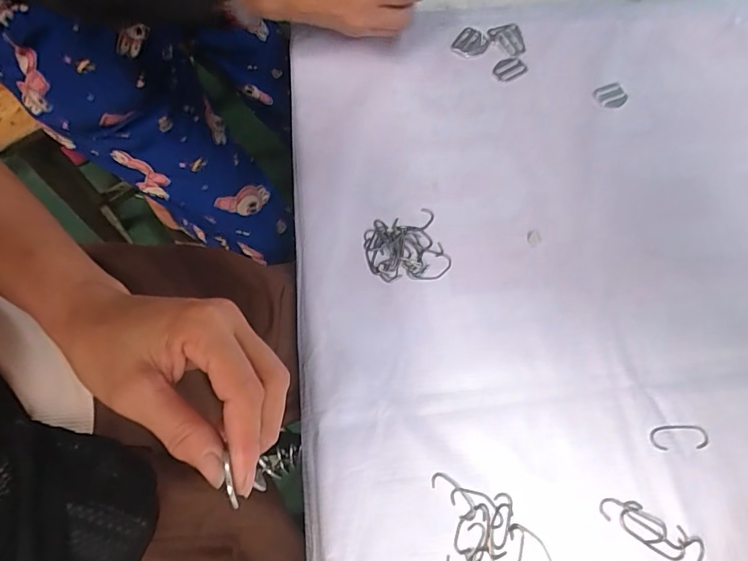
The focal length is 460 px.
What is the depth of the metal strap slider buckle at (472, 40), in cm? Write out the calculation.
Edges: (457, 36), (485, 50)
Actual span: about 3.1 cm
Span in the image = sqrt((485 - 457)^2 + (50 - 36)^2) = 31 px
Distance = focal length * actual span / span in the image = 460 * 3.1 / 31 = 46.0 cm
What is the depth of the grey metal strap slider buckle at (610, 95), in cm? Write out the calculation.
Edges: (591, 95), (628, 95)
Actual span: about 3.4 cm
Span in the image = 628 - 591 = 37 px
Distance = focal length * actual span / span in the image = 460 * 3.4 / 37 = 42.3 cm
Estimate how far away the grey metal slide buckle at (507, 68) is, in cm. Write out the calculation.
Edges: (494, 77), (522, 60)
Actual span: about 3.1 cm
Span in the image = sqrt((522 - 494)^2 + (77 - 60)^2) = 33 px
Distance = focal length * actual span / span in the image = 460 * 3.1 / 33 = 43.2 cm
